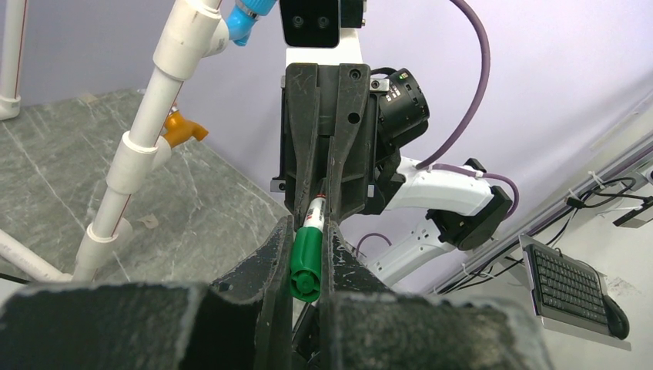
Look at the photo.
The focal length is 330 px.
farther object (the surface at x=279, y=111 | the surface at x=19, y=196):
the surface at x=279, y=111
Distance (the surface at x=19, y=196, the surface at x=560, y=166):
107.4 cm
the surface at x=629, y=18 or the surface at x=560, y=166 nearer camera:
the surface at x=629, y=18
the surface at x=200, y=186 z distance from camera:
79.6 cm
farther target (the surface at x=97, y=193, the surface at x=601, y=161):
the surface at x=601, y=161
